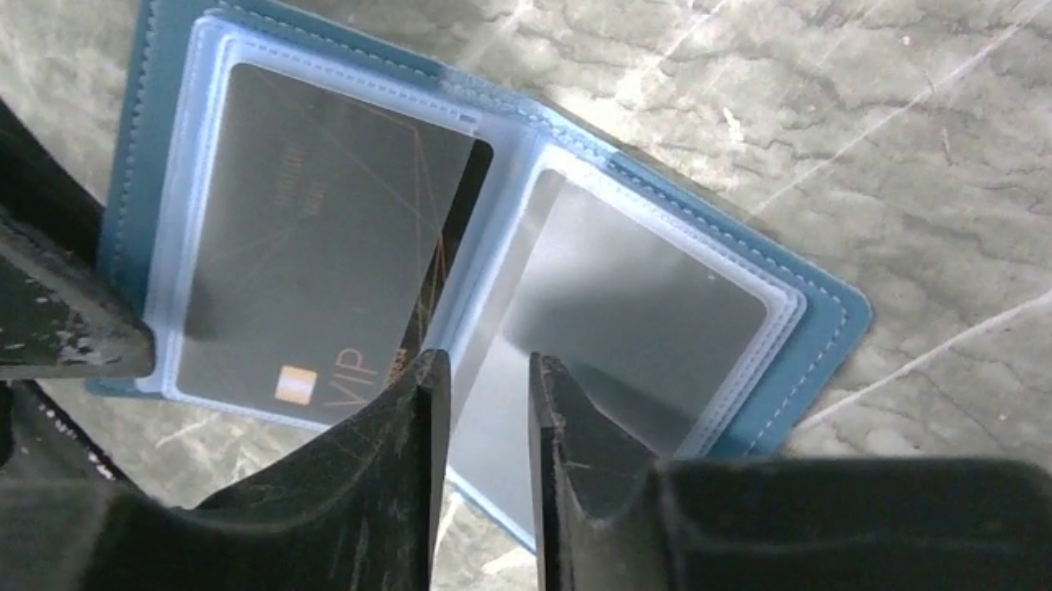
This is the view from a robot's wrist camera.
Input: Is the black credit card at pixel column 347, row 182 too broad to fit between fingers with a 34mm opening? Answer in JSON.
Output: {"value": true}
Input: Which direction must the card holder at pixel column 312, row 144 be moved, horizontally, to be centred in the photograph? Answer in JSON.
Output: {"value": "right"}
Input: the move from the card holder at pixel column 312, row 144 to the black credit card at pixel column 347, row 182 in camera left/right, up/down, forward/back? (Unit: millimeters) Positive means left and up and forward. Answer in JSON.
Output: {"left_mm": -6, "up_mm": -7, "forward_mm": 4}
